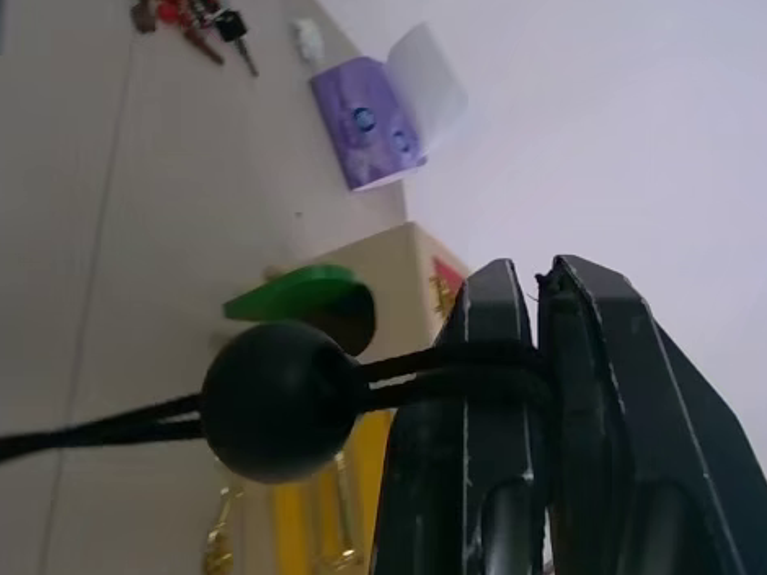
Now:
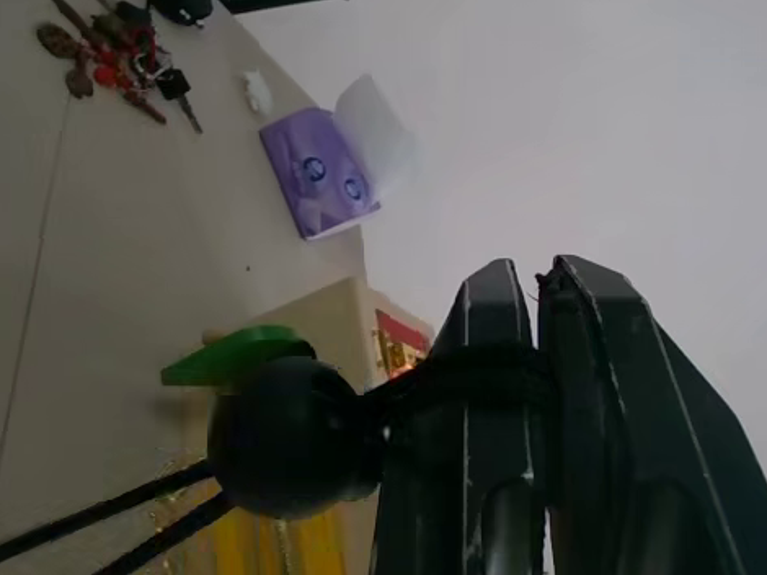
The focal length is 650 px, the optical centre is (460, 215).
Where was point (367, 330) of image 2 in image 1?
[425, 277]
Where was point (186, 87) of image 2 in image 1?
[243, 30]
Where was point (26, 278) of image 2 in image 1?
[96, 206]
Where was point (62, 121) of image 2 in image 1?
[128, 55]
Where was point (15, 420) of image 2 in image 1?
[88, 341]
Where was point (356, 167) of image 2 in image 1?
[405, 119]
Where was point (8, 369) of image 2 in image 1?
[81, 293]
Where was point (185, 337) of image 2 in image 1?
[241, 275]
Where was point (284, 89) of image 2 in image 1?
[335, 39]
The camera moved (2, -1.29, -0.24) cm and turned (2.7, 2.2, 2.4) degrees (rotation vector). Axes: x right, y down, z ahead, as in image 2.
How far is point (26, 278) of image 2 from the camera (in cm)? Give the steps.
Same point in image 1: (96, 206)
Lens distortion: small
Corrected for the turn = (96, 206) rotated by (-2.7, -2.2, -2.4) degrees = (63, 253)
Shift in x = 63 - 26 = 37 px
Pixels from centre = 63 - 460 = -397 px
Depth = (focal length * move right - pixels from centre * move ahead) / shift = (650 * 2 - (-397) * (-0.24)) / 37 = (1300 - 95.28) / 37 = 1204.72 / 37 = 32.6 cm
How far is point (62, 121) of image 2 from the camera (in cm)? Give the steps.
Same point in image 1: (128, 55)
Lens distortion: small
Corrected for the turn = (128, 55) rotated by (-2.7, -2.2, -2.4) degrees = (94, 99)
Shift in x = 94 - 62 = 32 px
Pixels from centre = 94 - 460 = -366 px
Depth = (focal length * move right - pixels from centre * move ahead) / shift = (650 * 2 - (-366) * (-0.24)) / 32 = (1300 - 87.84) / 32 = 1212.16 / 32 = 37.9 cm
